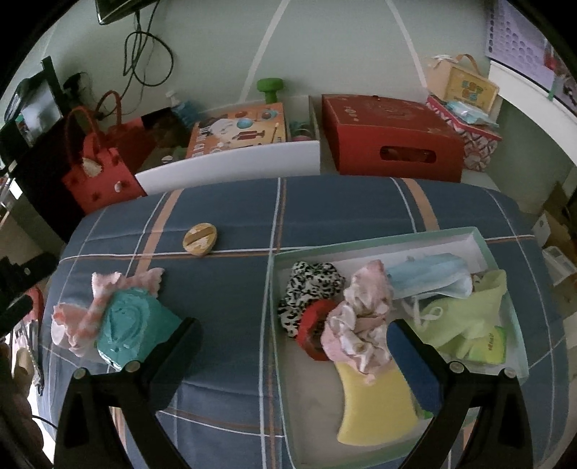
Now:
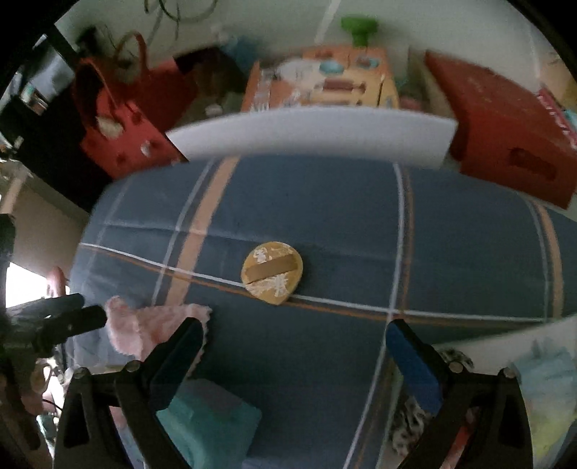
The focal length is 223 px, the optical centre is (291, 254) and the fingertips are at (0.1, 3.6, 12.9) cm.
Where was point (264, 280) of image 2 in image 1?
[194, 242]
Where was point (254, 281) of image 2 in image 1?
[189, 243]
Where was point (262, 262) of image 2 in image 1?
[194, 233]
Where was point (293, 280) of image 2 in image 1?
[211, 239]
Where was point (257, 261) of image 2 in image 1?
[191, 233]
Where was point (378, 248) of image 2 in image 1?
[263, 219]
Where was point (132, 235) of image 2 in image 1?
[108, 242]
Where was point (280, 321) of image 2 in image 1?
[205, 266]
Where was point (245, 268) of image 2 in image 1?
[185, 238]
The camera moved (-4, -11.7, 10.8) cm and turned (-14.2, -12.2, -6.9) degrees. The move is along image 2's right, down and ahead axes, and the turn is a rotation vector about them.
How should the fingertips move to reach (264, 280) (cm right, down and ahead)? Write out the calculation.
In image 1: (194, 242)
Lens distortion: small
Corrected for the turn = (194, 242) rotated by (14.2, 12.2, 6.9) degrees = (249, 178)
Disparity in y = 178 − 280 = -102 px
Pixels from centre = 178 − 254 = -76 px
Depth = (focal length × move down − pixels from centre × move ahead) / disparity = (223 × (-11.7) − (-76) × 10.8) / (-102) = (-2609.1 − (-820.8)) / (-102) = -1788.3 / (-102) = 17.5 cm
Right of the camera = (x − centre x) × depth / focal length = (264 − 291) × 17.5 / 223 = -2.1 cm
Down from the camera = (y − centre y) × depth / focal length = (280 − 254) × 17.5 / 223 = 2.0 cm
From the fingertips = (right, down, depth) − fingertips = (-2.1, 2.0, 17.5) − (0.1, 3.6, 12.9) = (-2.2, -1.6, 4.6) cm
Is that point where the fingertips would close? no
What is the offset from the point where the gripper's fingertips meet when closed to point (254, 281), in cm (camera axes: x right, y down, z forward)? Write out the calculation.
In image 1: (189, 243)
Lens distortion: small
Corrected for the turn = (189, 243) rotated by (14.2, 12.2, 6.9) degrees = (244, 179)
Disparity in y = 179 − 281 = -102 px
Pixels from centre = 179 − 254 = -75 px
Depth = (focal length × move down − pixels from centre × move ahead) / disparity = (223 × (-11.7) − (-75) × 10.8) / (-102) = (-2609.1 − (-810)) / (-102) = -1799.1 / (-102) = 17.6 cm
Right of the camera = (x − centre x) × depth / focal length = (254 − 291) × 17.6 / 223 = -2.9 cm
Down from the camera = (y − centre y) × depth / focal length = (281 − 254) × 17.6 / 223 = 2.1 cm
From the fingertips = (right, down, depth) − fingertips = (-2.9, 2.1, 17.6) − (0.1, 3.6, 12.9) = (-3.0, -1.5, 4.7) cm
Is that point where the fingertips would close? no
